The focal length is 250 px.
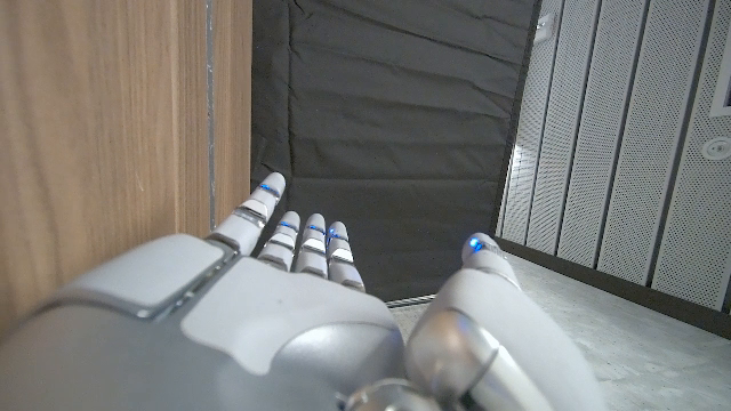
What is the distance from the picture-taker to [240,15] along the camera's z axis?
0.387 metres

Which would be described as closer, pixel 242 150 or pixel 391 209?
pixel 242 150

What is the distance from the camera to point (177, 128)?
0.197m

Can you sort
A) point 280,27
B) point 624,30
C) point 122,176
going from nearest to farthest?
point 122,176, point 280,27, point 624,30

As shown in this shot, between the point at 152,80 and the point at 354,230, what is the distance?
1.954 ft

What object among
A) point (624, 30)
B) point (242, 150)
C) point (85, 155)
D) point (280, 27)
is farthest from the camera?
point (624, 30)

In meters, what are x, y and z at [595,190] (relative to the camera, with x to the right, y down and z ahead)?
(1.122, -0.096, 1.209)

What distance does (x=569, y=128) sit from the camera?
132.9cm

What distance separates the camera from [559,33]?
1392mm

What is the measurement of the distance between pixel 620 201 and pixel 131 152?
1.608m

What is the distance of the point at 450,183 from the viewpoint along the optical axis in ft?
2.706

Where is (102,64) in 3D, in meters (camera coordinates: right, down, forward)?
(-0.121, -0.064, 0.119)

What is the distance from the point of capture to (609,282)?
1.139m

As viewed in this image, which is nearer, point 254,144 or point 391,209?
point 254,144

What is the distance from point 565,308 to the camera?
950mm

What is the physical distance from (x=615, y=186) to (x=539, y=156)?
397mm

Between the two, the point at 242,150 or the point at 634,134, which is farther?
the point at 634,134

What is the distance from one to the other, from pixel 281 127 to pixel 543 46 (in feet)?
5.491

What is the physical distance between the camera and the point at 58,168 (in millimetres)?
99

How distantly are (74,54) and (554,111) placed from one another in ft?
5.970

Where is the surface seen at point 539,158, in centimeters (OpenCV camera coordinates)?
(104.1, -28.8, 147.2)

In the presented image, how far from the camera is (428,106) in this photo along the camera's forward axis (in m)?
0.744

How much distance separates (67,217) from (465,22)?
91.8 cm
